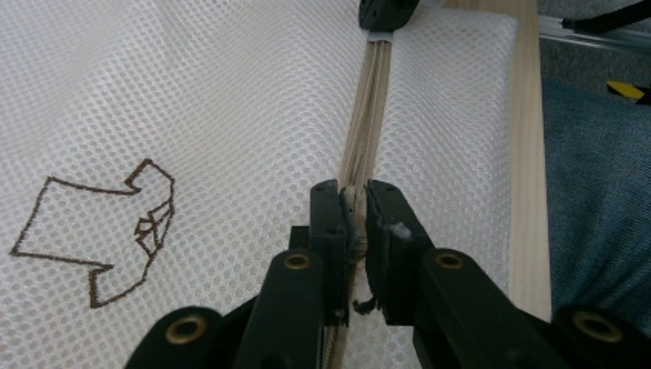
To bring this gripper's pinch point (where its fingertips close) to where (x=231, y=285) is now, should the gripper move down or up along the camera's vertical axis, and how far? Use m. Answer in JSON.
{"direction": "down", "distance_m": 0.033}

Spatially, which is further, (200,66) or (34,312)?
(200,66)

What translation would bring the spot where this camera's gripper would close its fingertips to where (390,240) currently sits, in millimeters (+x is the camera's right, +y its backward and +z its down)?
(5, 38, 5)

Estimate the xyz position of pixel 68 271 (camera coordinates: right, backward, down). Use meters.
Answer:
(-0.104, -0.134, 0.035)

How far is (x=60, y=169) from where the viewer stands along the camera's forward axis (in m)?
0.149

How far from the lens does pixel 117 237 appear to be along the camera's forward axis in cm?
13.9

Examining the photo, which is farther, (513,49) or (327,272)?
(513,49)

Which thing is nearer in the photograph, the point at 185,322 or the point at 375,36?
the point at 185,322

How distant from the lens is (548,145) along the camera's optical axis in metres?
0.215

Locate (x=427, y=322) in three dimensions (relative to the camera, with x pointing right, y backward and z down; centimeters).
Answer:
(2.1, -6.9, 2.8)

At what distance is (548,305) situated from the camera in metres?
0.135

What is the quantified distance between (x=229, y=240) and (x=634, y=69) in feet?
3.955

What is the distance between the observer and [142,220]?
0.142 metres

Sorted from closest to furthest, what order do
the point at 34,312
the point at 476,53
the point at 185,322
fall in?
the point at 185,322 → the point at 34,312 → the point at 476,53

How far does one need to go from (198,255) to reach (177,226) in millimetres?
16

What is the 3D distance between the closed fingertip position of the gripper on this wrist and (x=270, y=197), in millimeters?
47

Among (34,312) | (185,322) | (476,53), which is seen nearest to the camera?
(185,322)

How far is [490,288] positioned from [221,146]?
13.0 centimetres

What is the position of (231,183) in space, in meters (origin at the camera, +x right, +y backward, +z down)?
(-0.042, -0.150, 0.000)

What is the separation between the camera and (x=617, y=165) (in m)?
0.197

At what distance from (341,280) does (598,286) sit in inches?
8.42

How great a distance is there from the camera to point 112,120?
6.29 inches

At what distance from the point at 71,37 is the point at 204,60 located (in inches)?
2.96

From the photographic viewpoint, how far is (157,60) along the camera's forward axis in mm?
174

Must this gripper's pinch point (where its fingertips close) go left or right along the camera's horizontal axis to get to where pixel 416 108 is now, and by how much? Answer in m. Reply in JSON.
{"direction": "right", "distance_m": 0.034}

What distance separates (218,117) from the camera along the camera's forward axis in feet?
0.535
